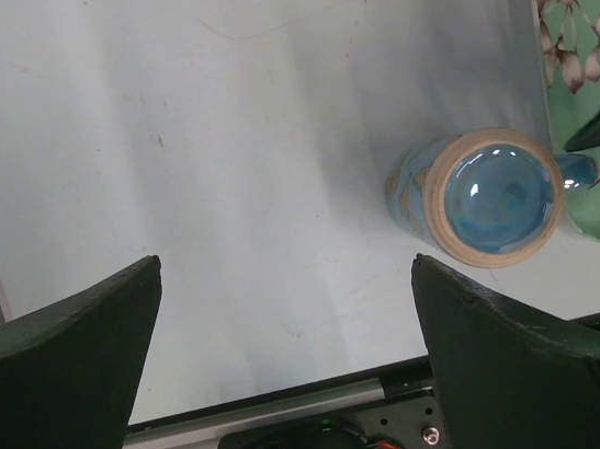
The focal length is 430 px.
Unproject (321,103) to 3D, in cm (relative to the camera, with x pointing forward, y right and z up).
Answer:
(35.3, 1.8, 10.0)

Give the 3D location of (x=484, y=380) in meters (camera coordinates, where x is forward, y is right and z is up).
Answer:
(0.095, 0.040, -0.034)

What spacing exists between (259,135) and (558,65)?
251mm

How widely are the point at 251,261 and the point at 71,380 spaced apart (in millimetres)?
281

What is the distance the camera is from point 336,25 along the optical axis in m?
0.345

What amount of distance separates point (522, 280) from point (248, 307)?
23.8 centimetres

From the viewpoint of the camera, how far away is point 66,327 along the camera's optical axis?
0.282ft

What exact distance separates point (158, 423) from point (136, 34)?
0.342 metres

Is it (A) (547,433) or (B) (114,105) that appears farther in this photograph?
(B) (114,105)

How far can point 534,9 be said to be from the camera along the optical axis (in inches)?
13.17

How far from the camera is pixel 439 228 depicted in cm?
24.6

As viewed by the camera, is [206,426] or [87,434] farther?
[206,426]

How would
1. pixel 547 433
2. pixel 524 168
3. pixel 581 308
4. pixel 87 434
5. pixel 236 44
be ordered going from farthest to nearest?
pixel 581 308, pixel 236 44, pixel 524 168, pixel 87 434, pixel 547 433

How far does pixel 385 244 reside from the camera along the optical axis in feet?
1.208

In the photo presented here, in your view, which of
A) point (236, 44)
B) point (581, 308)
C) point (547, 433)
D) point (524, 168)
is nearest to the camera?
point (547, 433)

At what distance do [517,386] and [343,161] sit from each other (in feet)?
0.950

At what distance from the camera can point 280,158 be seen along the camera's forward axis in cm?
35.8

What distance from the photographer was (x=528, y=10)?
33.9cm

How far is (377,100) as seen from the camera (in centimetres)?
35.2

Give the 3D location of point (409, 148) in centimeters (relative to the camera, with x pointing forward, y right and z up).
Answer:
(35.7, 9.1, 6.4)

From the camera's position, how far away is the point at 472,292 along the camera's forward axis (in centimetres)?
10.6

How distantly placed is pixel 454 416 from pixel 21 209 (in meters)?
0.382

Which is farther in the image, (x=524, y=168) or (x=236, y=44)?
(x=236, y=44)
